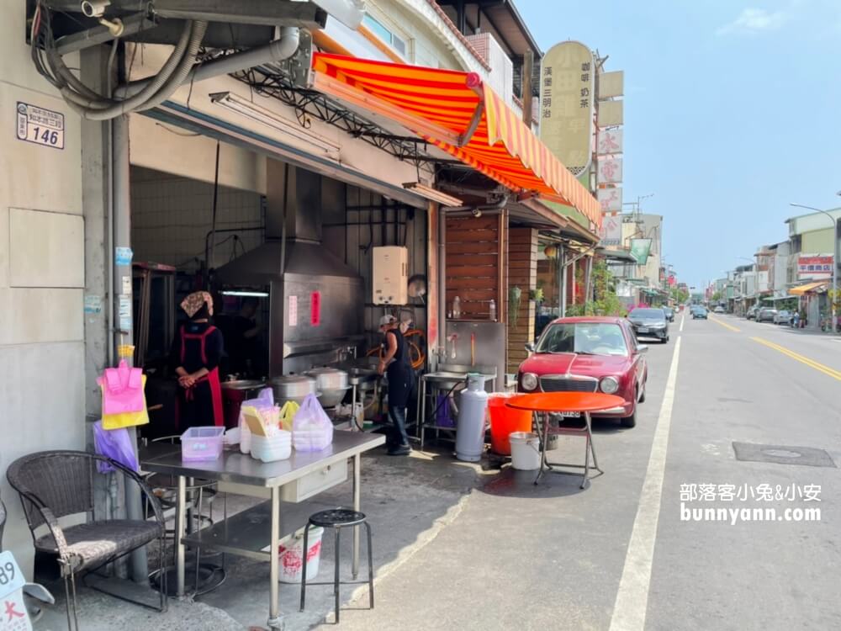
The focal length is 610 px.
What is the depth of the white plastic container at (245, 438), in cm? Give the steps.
Edges: (245, 425), (244, 454)
Real span ≈ 17.9 cm
Span in the image = sqrt((245 - 244)^2 + (454 - 425)^2) = 29 px
Depth = focal length * real span / span in the image = 610 * 17.9 / 29 = 376.5 cm
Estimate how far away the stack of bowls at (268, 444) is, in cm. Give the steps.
Edges: (249, 446), (292, 446)
Real span ≈ 25.7 cm
Span in the image = 292 - 249 = 43 px
Depth = focal length * real span / span in the image = 610 * 25.7 / 43 = 364.6 cm
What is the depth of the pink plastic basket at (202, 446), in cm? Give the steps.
Edges: (181, 444), (223, 444)
Real span ≈ 26.1 cm
Span in the image = 223 - 181 = 42 px
Depth = focal length * real span / span in the image = 610 * 26.1 / 42 = 379.1 cm
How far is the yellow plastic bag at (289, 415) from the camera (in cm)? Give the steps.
Edges: (294, 400), (283, 429)
Real span ≈ 20.7 cm
Span in the image = sqrt((294 - 283)^2 + (429 - 400)^2) = 31 px
Depth = focal length * real span / span in the image = 610 * 20.7 / 31 = 407.3 cm
